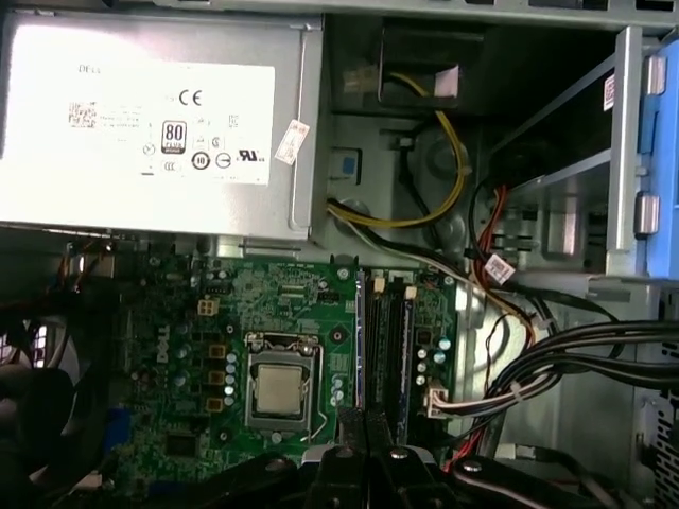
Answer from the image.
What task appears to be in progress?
The robot appears to be working on the memory modules inside an open desktop computer, perhaps to remove or insert one.

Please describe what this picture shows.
The picture shows the inside of an open Dell desktop computer, with a grey power supply, a green motherboard, memory modules and bundles of cables, and a dark gripper at the bottom edge.

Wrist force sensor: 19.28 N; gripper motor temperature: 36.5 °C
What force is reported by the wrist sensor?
19.28 N

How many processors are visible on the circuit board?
There is one processor visible on the circuit board.

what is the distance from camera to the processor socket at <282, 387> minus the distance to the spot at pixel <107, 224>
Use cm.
Roughly 13.3 cm

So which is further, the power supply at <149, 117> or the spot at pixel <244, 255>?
The spot at pixel <244, 255>

